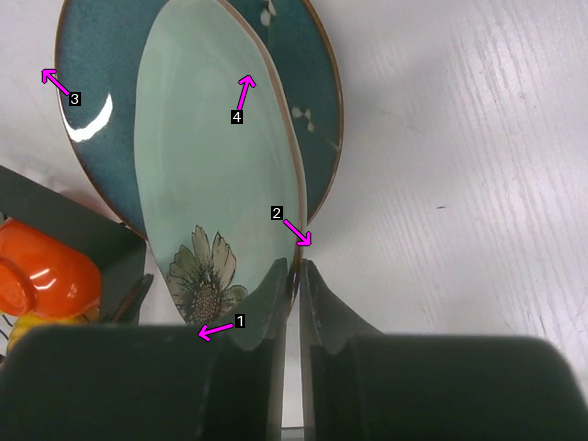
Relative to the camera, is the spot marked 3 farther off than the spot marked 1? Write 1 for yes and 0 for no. 1
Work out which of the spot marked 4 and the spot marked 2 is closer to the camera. spot marked 4
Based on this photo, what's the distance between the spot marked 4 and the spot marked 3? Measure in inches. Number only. 9.0
